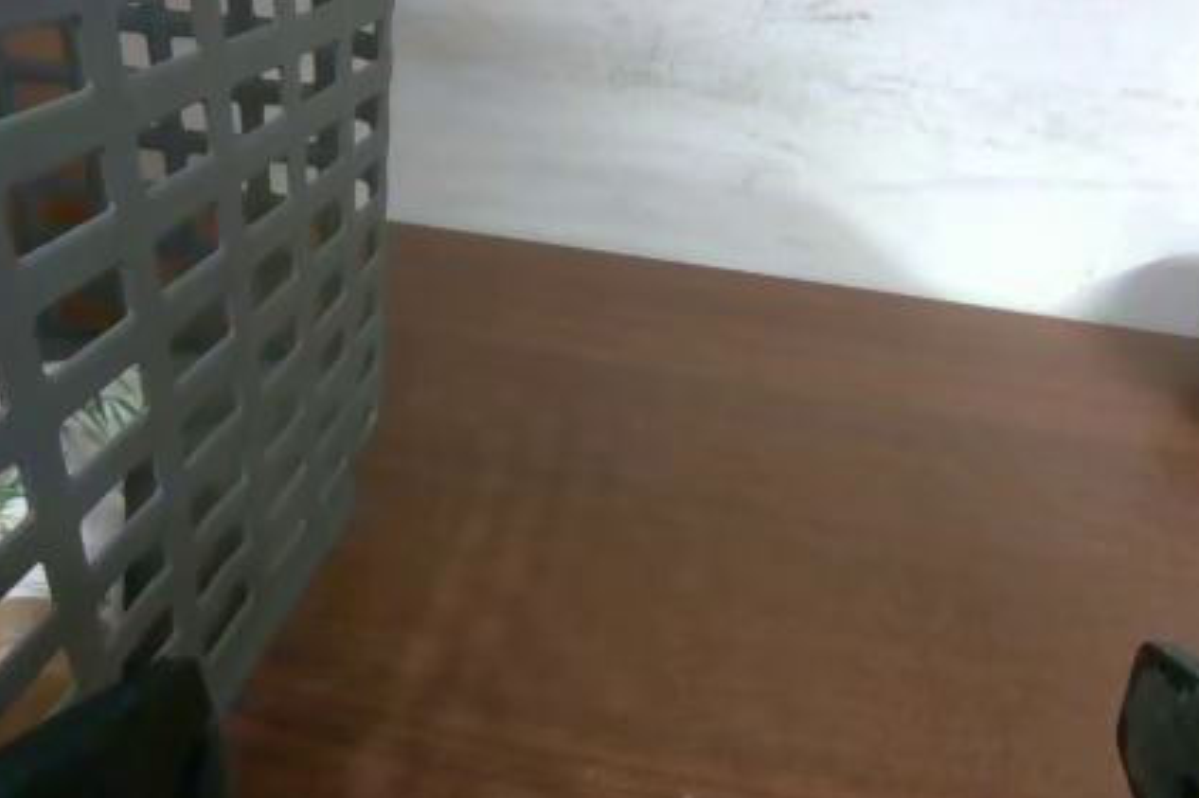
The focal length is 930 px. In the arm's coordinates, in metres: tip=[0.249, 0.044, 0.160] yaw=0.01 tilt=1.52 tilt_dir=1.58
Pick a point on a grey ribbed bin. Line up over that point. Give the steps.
Grey ribbed bin: at (78, 126)
Where the gripper would land: below the image
Error right in the image ≈ -0.109 m
Error up in the image ≈ 0.096 m
Image right, in the arm's axes = (cos(yaw), sin(yaw)) = (cos(0.01), sin(0.01)) = (1.000, 0.010)
Image up, in the arm's axes = (-sin(yaw), cos(yaw)) = (-0.010, 1.000)
Move = error right * image right + error up * image up = -0.109 * (1.000, 0.010) + 0.096 * (-0.010, 1.000) = (-0.110, 0.095) m
New position = tip + move = (0.249, 0.044) + (-0.110, 0.095) = (0.139, 0.139) m
Length of the move = sqrt((-0.110)^2 + 0.095^2) = 0.145 m
Already lined up (within 0.02 m)? 0.145 >= 0.02, so no
